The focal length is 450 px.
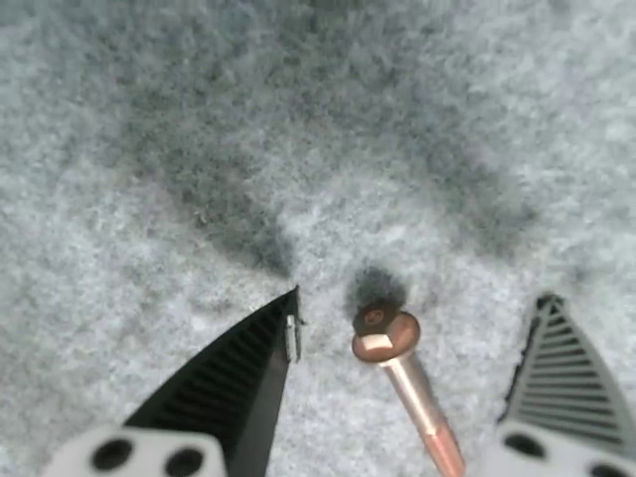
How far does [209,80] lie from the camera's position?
11.4 cm

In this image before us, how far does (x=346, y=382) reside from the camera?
0.508ft

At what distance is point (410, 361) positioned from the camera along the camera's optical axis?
13.7cm

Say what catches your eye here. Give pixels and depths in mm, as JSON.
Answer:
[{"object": "bolt", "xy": [397, 374], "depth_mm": 138}]

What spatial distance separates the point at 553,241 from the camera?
0.128 m

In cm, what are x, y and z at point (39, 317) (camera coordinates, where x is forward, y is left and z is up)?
(14.0, 8.7, -2.4)

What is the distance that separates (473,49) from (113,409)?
0.155 m

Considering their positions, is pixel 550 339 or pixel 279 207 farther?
pixel 279 207

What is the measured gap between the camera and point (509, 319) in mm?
138

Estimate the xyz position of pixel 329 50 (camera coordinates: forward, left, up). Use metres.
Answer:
(0.111, -0.003, 0.047)

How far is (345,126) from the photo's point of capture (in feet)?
0.382

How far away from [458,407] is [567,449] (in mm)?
94

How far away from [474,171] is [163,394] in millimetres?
93

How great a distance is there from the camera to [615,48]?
11.1cm

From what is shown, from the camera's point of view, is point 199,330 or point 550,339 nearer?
point 550,339

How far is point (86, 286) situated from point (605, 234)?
6.00 inches

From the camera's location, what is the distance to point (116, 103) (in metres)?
0.116
